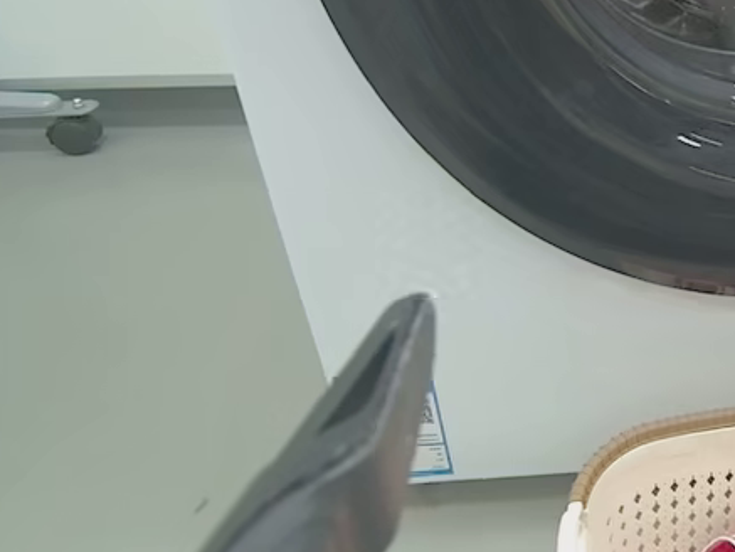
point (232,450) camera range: 29.6 in.
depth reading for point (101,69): 51.0 in.
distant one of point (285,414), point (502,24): Point (285,414).
